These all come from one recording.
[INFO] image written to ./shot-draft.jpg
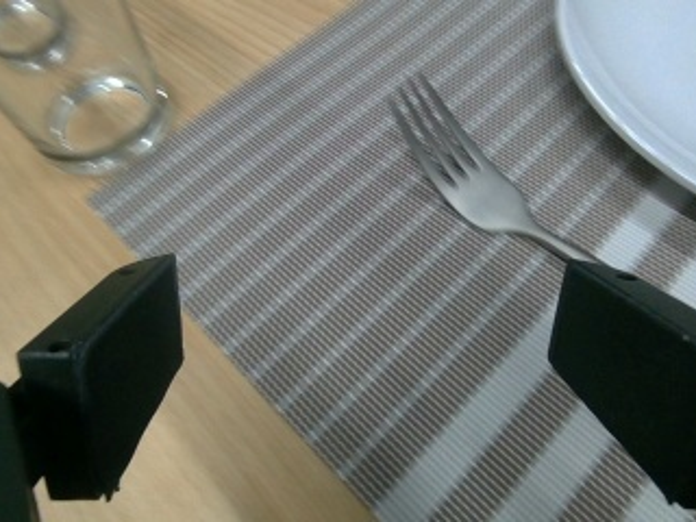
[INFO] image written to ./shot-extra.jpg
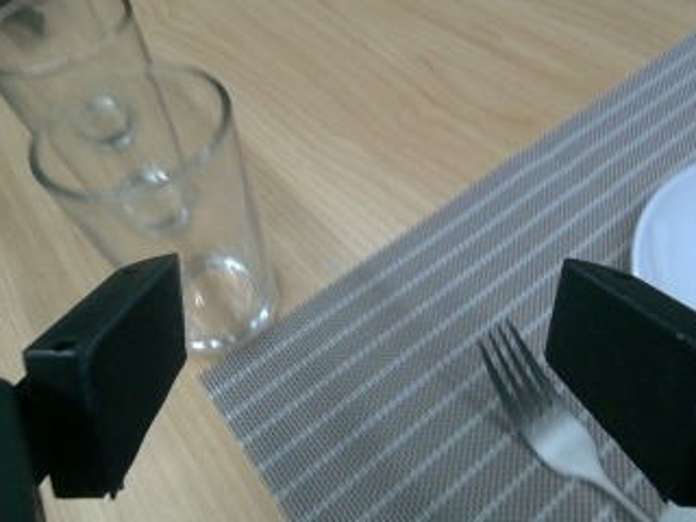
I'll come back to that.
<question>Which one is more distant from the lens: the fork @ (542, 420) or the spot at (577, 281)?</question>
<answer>The fork @ (542, 420)</answer>
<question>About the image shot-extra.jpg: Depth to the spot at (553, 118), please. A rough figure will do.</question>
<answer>Approximately 30 centimetres</answer>
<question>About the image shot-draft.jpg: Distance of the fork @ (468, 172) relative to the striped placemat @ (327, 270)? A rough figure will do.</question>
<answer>Approximately 6 centimetres</answer>
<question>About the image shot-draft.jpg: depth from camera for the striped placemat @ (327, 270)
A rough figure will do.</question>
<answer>Approximately 16 centimetres</answer>
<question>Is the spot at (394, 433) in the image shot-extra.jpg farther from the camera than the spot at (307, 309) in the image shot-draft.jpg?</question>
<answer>Yes</answer>
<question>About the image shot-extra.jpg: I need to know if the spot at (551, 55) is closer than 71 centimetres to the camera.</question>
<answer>Yes</answer>
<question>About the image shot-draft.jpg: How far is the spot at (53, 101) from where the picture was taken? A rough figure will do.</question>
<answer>Approximately 17 centimetres</answer>
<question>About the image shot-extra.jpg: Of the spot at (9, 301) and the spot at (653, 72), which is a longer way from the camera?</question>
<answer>The spot at (653, 72)</answer>
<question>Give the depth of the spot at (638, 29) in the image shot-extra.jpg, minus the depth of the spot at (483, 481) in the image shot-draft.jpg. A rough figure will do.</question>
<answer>22 centimetres</answer>
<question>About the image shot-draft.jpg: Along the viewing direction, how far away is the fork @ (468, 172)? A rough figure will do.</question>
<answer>Approximately 17 centimetres</answer>
